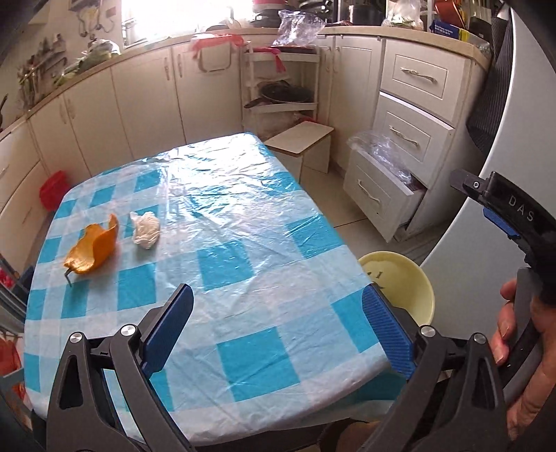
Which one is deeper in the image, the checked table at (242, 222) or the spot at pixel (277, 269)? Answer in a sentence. The checked table at (242, 222) is further away.
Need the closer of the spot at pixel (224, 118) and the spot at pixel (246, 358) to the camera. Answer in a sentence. The spot at pixel (246, 358) is nearer.
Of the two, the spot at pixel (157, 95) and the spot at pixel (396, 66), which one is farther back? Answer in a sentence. The spot at pixel (157, 95) is the more distant one.
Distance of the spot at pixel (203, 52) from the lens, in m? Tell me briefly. About 0.733 meters.
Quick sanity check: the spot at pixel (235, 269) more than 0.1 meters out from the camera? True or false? True
